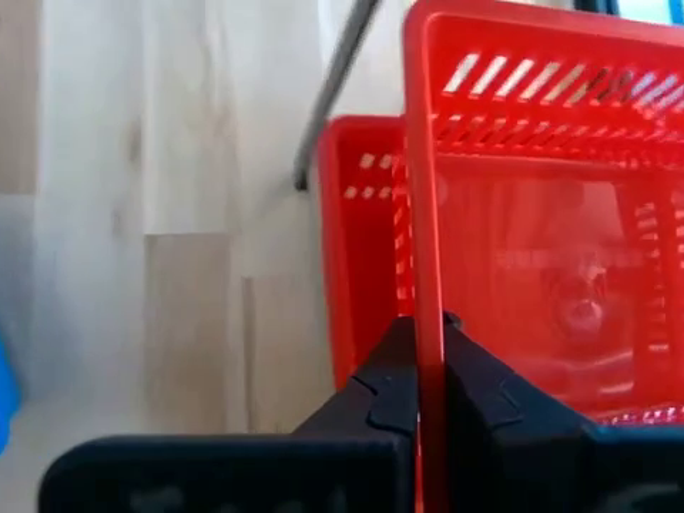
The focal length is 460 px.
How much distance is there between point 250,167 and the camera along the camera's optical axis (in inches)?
9.55

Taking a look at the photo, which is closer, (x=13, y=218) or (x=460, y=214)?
(x=460, y=214)

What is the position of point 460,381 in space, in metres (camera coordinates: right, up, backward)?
(0.019, -0.020, -0.073)

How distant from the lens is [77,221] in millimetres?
219

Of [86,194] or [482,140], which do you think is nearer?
[482,140]

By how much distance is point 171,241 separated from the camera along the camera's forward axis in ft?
0.747

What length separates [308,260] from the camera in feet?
0.797

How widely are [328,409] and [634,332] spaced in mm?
182

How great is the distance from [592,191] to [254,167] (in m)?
0.163

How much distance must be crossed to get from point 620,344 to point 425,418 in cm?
15.1

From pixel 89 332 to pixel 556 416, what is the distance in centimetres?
20.9

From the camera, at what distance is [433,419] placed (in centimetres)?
8.1

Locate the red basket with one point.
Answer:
(356, 242)

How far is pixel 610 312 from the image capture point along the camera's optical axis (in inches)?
7.48

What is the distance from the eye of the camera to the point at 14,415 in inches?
7.97

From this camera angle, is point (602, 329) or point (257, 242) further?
point (257, 242)

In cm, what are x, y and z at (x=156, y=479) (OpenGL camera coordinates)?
(-1.4, -1.7, -3.6)

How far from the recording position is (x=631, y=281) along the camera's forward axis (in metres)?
0.194
